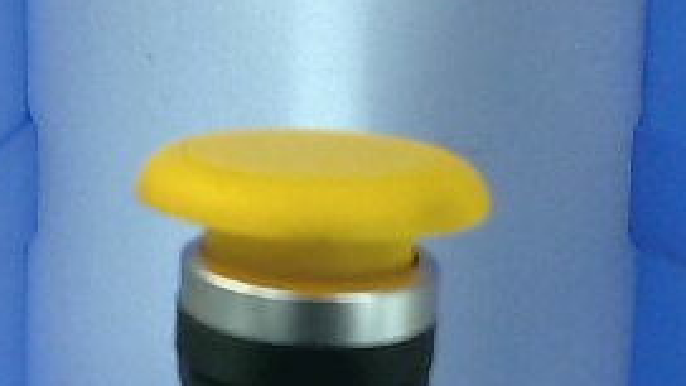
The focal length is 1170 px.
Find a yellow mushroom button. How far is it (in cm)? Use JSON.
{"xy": [296, 208], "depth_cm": 13.7}
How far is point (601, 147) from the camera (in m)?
0.335
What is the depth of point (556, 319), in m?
0.341
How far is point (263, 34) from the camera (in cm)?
33.1
